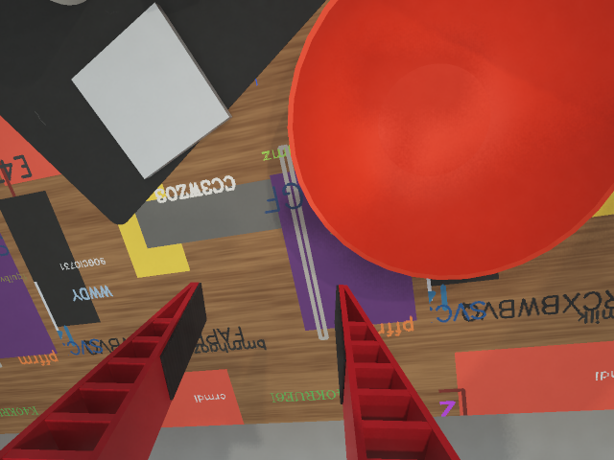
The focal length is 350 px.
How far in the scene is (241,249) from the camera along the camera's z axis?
0.999 ft

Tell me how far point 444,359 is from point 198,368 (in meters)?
0.238

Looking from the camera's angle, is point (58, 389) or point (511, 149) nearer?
point (511, 149)

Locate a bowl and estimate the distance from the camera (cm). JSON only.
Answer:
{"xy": [455, 128], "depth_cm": 24.7}

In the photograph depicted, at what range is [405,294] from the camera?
0.297 meters

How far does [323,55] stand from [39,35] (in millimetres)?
231

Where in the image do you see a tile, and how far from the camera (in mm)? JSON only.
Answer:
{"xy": [152, 93], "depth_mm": 265}

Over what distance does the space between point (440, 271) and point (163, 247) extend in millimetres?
234

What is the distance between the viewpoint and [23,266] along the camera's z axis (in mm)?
344

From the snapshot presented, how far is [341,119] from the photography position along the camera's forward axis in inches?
9.51

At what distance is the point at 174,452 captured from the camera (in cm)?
46.7

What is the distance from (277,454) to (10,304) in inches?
13.62

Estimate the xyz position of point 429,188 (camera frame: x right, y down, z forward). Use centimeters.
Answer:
(9.1, -3.1, 26.0)

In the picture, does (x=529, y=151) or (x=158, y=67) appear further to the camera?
(x=158, y=67)

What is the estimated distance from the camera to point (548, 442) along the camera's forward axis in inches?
15.03

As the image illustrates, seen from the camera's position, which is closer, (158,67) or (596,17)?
(596,17)

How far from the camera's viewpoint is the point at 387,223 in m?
0.248

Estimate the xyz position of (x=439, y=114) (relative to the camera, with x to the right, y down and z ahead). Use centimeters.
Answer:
(9.3, -8.1, 24.5)

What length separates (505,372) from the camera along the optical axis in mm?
307
